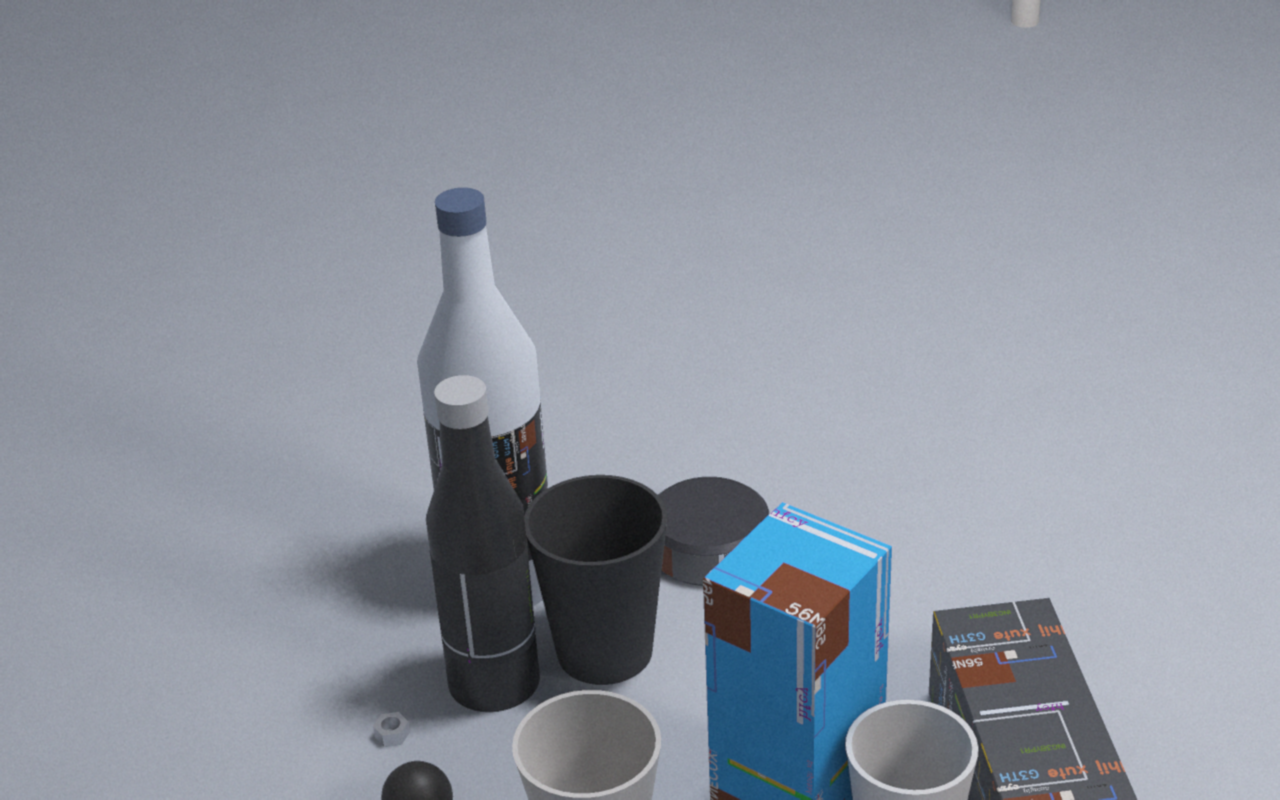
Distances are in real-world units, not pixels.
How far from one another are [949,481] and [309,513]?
0.464m

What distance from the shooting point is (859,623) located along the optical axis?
3.590ft

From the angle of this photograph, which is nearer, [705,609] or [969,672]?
[705,609]

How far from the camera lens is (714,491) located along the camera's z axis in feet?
4.608

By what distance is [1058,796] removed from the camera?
3.651 ft

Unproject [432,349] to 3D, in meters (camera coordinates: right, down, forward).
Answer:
(-0.130, -0.032, 1.260)

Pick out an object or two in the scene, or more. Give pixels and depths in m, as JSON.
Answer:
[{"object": "nut", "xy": [391, 723], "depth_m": 1.276}, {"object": "can", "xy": [706, 524], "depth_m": 1.375}]

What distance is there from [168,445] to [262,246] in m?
0.291

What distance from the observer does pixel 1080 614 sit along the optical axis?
133.7cm

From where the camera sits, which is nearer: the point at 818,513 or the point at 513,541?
the point at 513,541

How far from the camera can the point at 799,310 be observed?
1650mm

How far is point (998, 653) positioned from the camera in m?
1.208

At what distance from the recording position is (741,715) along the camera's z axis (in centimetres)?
112.2

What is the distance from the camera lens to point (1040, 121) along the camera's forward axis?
189.6 cm

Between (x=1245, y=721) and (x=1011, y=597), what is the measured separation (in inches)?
6.93

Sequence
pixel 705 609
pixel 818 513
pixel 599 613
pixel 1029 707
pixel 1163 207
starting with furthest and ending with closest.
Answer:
pixel 1163 207, pixel 818 513, pixel 599 613, pixel 1029 707, pixel 705 609

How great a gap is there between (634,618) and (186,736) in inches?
11.61

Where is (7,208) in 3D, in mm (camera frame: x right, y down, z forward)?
(-579, -175, 1845)
